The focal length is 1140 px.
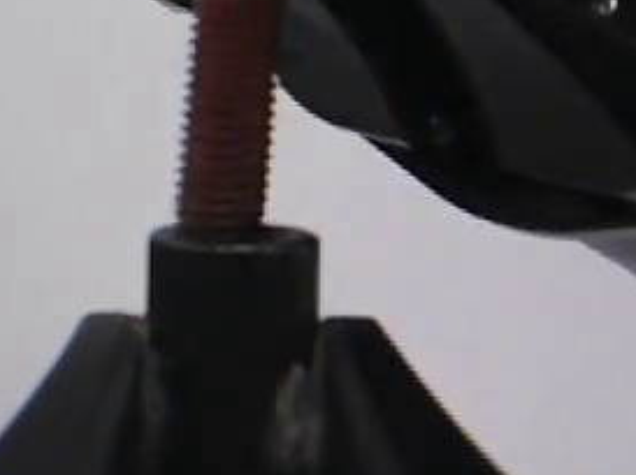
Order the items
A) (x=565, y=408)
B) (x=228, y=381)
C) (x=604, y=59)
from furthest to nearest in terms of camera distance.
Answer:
(x=565, y=408)
(x=604, y=59)
(x=228, y=381)

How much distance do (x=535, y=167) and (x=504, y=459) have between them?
0.616 metres

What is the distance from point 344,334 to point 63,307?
2.408 ft

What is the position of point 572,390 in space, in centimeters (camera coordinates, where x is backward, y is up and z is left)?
(-72.8, -8.9, -15.0)

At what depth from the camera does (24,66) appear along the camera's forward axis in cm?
79.2

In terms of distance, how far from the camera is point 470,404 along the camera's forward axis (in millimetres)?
748

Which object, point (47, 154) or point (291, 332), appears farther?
point (47, 154)

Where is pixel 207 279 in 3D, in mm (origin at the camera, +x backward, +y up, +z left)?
(-106, -4, 10)

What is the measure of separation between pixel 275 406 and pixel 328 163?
63.6cm

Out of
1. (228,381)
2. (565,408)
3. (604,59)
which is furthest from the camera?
(565,408)

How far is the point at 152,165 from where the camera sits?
0.779 m

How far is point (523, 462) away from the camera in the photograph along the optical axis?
74.6 cm

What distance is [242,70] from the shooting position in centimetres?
11.0

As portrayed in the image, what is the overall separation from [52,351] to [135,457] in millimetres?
747

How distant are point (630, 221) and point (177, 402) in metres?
0.075

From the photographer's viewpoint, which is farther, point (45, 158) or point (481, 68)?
point (45, 158)

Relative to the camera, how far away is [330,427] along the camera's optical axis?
0.105 metres

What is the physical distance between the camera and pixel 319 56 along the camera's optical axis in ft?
0.516

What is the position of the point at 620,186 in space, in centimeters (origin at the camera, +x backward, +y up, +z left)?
(-14.6, 0.7, -3.7)

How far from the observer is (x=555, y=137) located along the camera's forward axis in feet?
0.470

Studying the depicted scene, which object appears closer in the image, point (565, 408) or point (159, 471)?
point (159, 471)

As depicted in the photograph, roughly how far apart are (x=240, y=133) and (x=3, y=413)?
0.789 meters

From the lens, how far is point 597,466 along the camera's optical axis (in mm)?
734
